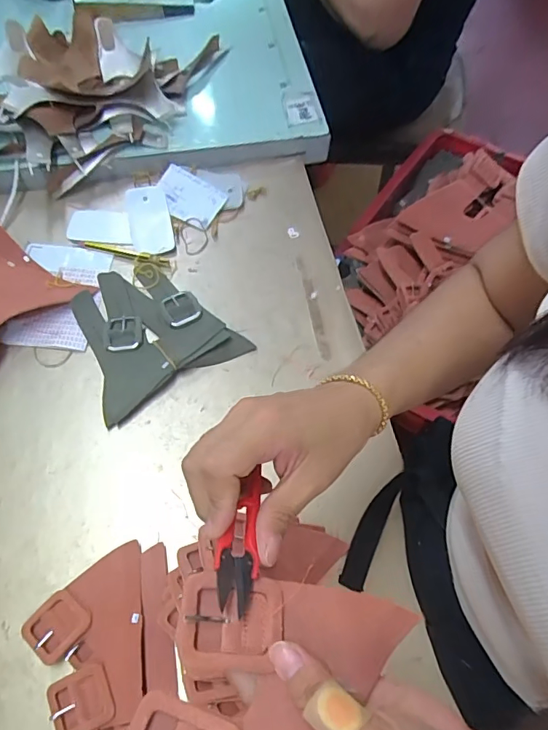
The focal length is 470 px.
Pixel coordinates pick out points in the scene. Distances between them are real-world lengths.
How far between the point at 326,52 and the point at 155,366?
0.68 m

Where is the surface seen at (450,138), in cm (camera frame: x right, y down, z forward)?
(32.9, -41.4, 104.5)

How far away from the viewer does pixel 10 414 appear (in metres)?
0.47

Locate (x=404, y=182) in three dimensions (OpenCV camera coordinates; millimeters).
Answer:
(235, -320, 987)

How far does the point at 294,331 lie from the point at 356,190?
4.163 feet

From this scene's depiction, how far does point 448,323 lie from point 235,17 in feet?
2.35

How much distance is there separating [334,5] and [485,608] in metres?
0.93

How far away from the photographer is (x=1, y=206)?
64.8 centimetres

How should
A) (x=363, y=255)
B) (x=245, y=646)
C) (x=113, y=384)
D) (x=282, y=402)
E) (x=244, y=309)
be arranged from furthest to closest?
1. (x=363, y=255)
2. (x=244, y=309)
3. (x=113, y=384)
4. (x=282, y=402)
5. (x=245, y=646)

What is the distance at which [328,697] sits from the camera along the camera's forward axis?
184 mm

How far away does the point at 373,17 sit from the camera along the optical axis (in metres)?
0.84

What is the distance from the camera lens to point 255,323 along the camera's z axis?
1.830ft

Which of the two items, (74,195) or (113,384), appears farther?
(74,195)

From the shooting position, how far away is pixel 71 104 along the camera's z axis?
2.148 feet

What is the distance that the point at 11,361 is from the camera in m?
0.51

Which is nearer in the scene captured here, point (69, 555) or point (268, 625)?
point (268, 625)

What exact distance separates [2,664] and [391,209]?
95.5cm

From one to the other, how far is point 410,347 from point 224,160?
46.4 centimetres

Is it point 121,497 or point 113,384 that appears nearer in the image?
point 121,497

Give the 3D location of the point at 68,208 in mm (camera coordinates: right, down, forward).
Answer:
(-272, -194, 633)

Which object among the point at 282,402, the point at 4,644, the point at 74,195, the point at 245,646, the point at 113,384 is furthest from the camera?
the point at 74,195

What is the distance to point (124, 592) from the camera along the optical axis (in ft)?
1.24

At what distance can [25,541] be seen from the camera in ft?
1.33
